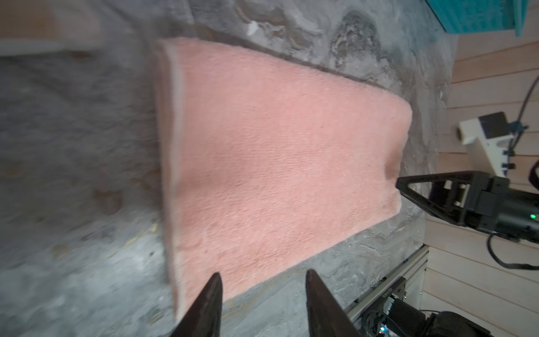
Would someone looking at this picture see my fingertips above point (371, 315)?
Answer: Yes.
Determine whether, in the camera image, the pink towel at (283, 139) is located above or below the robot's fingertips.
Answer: In the camera image, the pink towel at (283, 139) is above the robot's fingertips.
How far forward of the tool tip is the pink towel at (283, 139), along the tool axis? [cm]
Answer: About 9.4 centimeters along the axis.
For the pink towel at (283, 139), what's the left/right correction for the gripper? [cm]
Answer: Close to 1.8 centimeters to the right.
